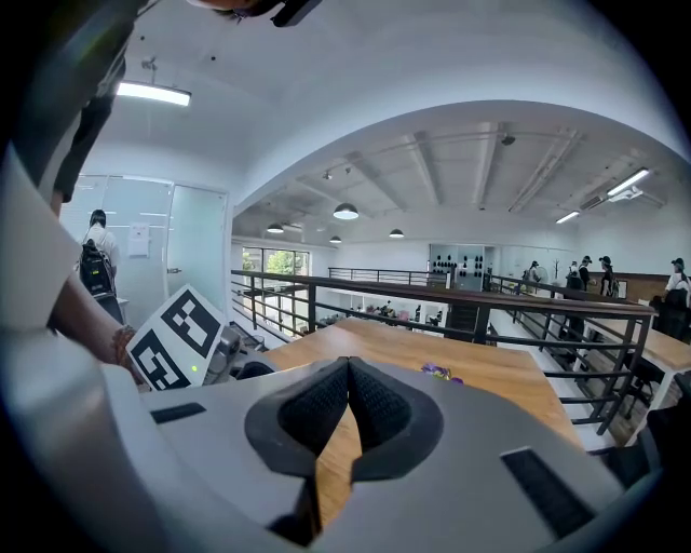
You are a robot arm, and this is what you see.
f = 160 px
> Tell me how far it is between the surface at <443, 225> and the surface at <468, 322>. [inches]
127.9 in or so.
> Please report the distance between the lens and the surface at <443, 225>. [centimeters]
About 493.9 cm.
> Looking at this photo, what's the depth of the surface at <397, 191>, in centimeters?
The depth is 446.6 cm.
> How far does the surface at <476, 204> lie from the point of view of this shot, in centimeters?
Approximately 409.9 cm.
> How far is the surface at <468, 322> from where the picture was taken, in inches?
137.3 in from the camera.
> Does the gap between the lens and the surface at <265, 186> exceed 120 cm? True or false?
true
